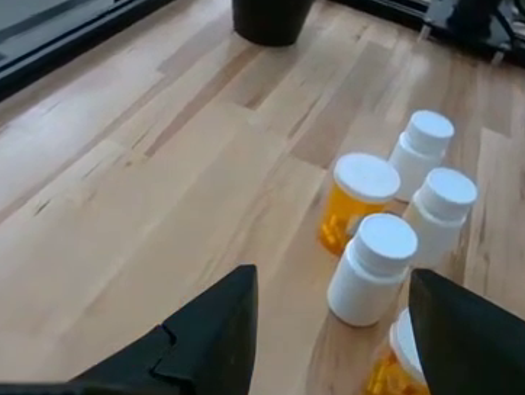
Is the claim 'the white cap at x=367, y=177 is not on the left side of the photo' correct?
yes
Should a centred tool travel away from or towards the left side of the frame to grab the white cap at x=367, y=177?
away from
